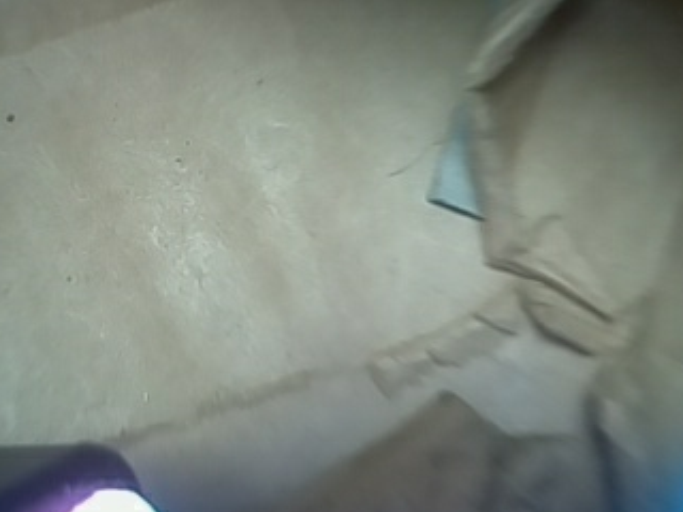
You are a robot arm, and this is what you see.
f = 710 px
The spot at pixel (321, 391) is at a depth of 10 cm.
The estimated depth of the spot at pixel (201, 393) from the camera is 10 cm.
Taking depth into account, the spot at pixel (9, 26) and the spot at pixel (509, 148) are 8 cm apart.
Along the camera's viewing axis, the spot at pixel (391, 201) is 11 cm out.
